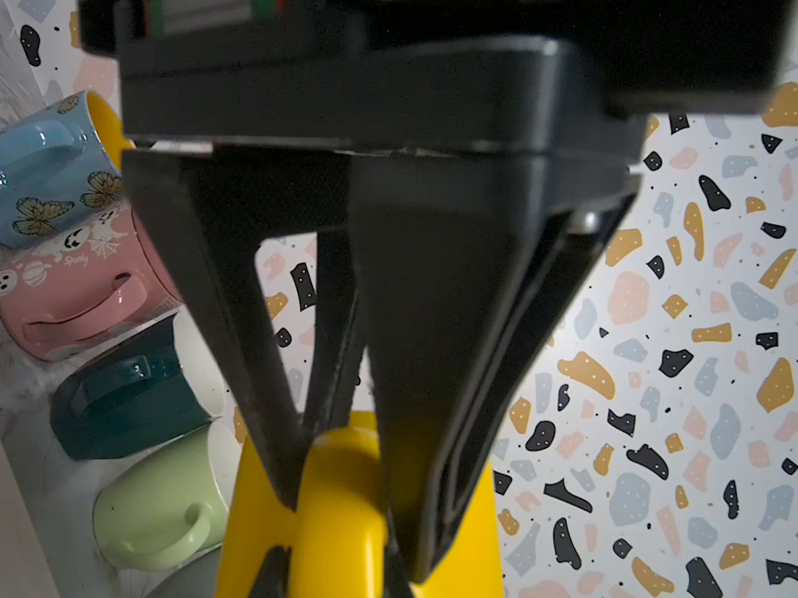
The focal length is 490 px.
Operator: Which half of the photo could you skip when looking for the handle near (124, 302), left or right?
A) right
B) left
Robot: A
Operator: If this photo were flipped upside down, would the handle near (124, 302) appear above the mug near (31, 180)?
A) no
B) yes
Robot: B
